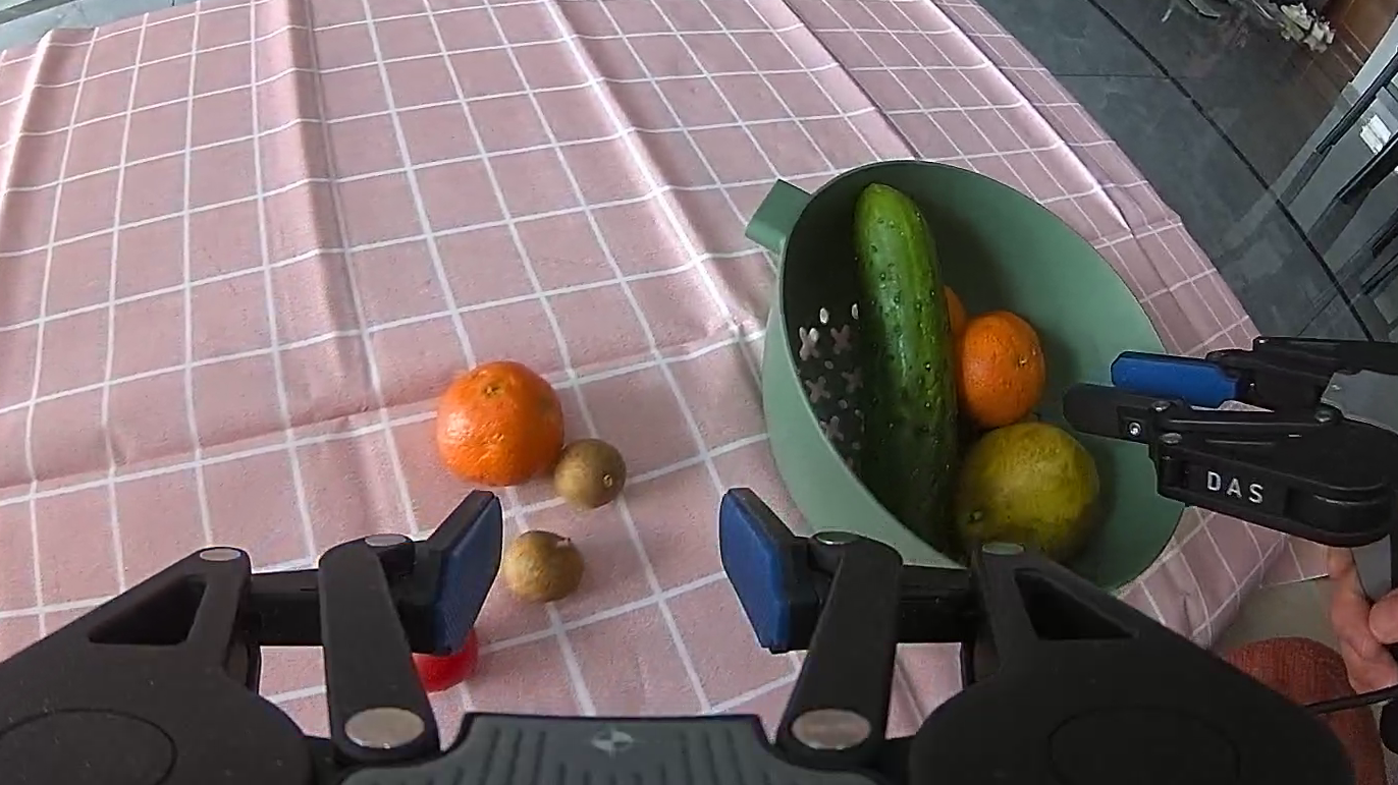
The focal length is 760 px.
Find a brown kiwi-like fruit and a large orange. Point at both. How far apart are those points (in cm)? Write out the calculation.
Brown kiwi-like fruit: pixel (592, 471), depth ~ 26.1 cm
Large orange: pixel (501, 435), depth ~ 25.4 cm
Difference across the image ~ 3.3 cm
Depth difference = 26.1 - 25.4 = 0.7 cm
Distance = sqrt(difference across the image**2 + depth difference**2) = sqrt(3.3**2 + 0.7**2) = 3.4 cm
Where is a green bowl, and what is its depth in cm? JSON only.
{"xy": [1005, 250], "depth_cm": 32.6}
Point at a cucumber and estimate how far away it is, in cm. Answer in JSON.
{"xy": [909, 384], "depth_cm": 27.2}
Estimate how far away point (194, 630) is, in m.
0.069
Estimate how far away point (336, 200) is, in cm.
34.5
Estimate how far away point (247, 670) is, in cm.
7.2
